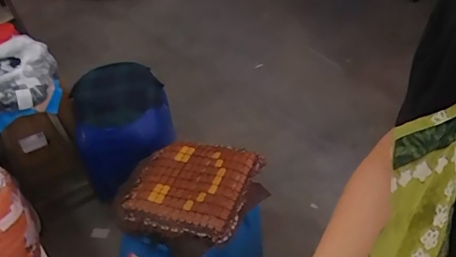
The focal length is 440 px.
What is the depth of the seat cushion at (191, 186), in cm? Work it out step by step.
Endpoints: (119, 192), (247, 192)
True span ≈ 32.9 cm
Span in the image = 247 - 119 = 128 px
Distance from the camera = focal length * true span / span in the image = 440 * 32.9 / 128 = 113.1 cm
